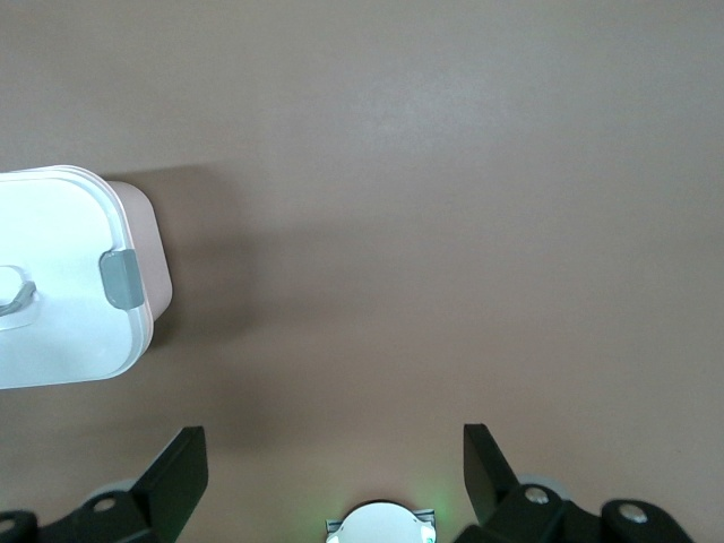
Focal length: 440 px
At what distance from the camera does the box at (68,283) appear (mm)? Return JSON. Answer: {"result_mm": 473}
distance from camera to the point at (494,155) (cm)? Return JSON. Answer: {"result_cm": 59.7}
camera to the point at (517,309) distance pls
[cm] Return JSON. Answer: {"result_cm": 65.0}
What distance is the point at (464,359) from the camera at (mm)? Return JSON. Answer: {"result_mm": 668}
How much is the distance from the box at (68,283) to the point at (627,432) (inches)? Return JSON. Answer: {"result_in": 32.4}
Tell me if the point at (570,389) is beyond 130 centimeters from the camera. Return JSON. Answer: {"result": false}
